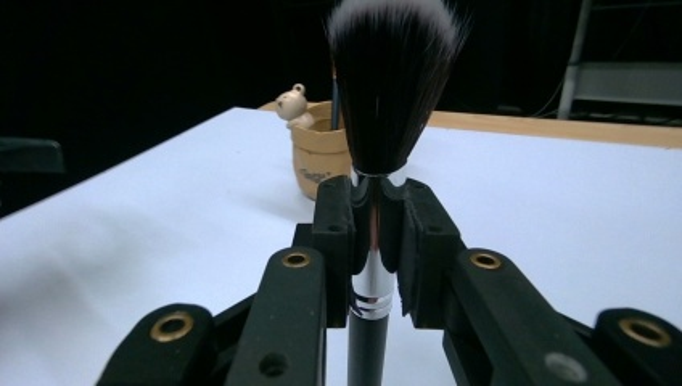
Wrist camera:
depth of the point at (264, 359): 4.7 centimeters
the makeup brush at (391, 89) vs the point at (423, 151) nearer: the makeup brush at (391, 89)
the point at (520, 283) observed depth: 6.2 centimeters
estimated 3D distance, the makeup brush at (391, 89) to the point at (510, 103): 208.5 centimeters
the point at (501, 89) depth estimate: 158.5 centimeters
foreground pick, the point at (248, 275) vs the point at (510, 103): the point at (248, 275)
